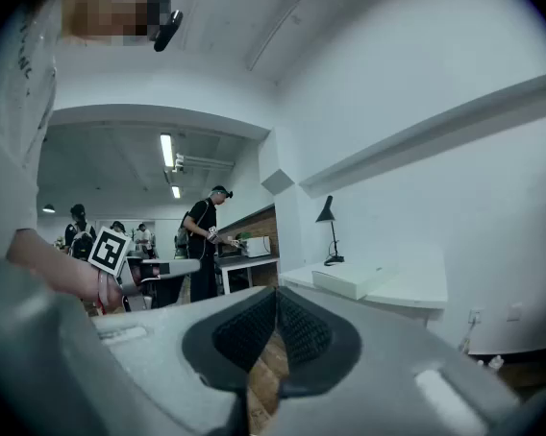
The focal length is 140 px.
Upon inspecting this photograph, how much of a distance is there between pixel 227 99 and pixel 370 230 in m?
1.858

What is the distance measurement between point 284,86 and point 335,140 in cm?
133.7

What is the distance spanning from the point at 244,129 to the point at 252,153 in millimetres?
1138

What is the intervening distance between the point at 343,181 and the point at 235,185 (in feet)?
8.896

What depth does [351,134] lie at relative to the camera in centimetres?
87.7

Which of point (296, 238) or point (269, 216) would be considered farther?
point (269, 216)

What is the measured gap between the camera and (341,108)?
0.911 meters

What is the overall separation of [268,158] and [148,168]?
14.493 ft

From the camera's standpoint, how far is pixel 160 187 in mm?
4958

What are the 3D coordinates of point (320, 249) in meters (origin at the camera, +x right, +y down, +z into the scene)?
(0.455, 0.302, 1.345)

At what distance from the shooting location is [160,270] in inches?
7.57

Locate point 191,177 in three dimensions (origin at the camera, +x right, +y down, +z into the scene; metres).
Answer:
(-2.517, -1.248, 4.078)

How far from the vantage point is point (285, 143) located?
4.703 feet

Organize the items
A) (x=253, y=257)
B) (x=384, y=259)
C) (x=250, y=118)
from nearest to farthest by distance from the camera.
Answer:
1. (x=384, y=259)
2. (x=250, y=118)
3. (x=253, y=257)

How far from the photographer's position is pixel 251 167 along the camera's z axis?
100.80 inches

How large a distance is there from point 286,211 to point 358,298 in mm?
1155

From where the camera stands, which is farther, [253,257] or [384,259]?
[253,257]

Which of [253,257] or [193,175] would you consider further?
[193,175]

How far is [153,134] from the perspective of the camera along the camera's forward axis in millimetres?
2402

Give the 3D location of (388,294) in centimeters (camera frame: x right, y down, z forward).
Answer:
(37.8, 25.5, 37.1)

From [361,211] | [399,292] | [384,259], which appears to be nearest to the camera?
[399,292]

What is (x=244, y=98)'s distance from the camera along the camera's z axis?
4.530 feet

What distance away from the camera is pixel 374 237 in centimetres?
91.9
